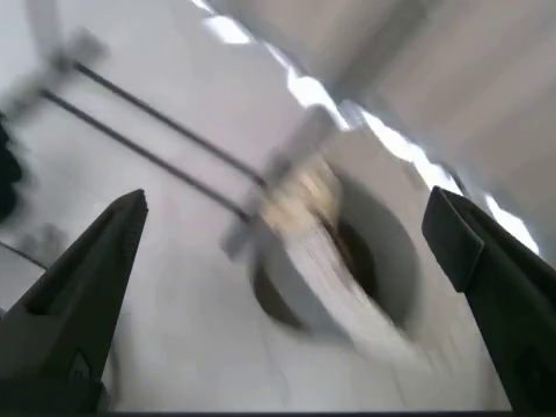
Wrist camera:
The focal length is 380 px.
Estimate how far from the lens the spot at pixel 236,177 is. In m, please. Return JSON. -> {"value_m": 1.21}
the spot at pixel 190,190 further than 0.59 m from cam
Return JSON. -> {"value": true}
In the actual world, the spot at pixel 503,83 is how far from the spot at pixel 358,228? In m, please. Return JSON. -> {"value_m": 0.69}
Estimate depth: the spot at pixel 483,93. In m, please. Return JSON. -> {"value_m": 1.28}
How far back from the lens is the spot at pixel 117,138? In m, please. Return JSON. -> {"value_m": 1.10}
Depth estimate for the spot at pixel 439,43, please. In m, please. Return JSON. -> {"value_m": 1.21}
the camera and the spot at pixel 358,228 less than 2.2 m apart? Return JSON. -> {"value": true}
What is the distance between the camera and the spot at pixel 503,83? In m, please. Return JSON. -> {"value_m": 1.23}
